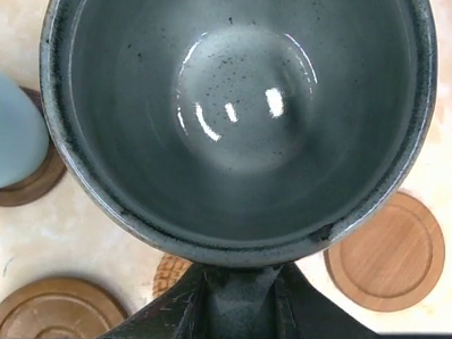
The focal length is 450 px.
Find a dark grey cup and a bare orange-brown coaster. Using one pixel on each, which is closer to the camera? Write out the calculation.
Dark grey cup: at (239, 63), depth: about 11.8 cm
Bare orange-brown coaster: at (387, 264), depth: about 33.1 cm
Comparison: 11.8 < 33.1
Closer to the camera: dark grey cup
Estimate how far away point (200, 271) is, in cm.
11.2
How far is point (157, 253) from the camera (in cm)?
33.1
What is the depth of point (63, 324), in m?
0.318
